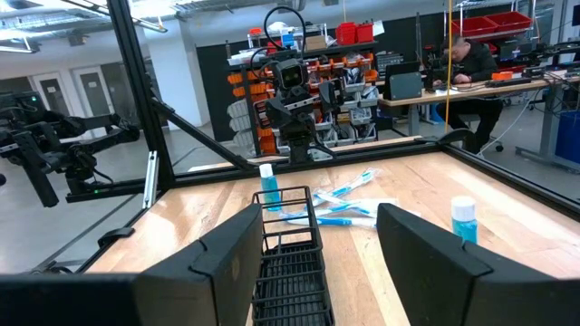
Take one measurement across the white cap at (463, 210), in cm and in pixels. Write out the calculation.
Physical span ≈ 2.8 cm
Edge pixels: (463, 196), (463, 221)
Span in the image = 221 − 196 = 25 px
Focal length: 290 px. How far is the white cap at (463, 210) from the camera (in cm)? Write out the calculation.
Depth = focal length × physical span ÷ span in the image = 290 × 2.8 ÷ 25 = 32.5 cm
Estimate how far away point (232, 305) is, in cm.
7.0
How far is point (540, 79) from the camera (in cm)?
220.0
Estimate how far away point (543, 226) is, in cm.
38.8
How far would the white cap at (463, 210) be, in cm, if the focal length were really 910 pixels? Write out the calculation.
Depth = focal length × physical span ÷ span in the image = 910 × 2.8 ÷ 25 = 101.9 cm
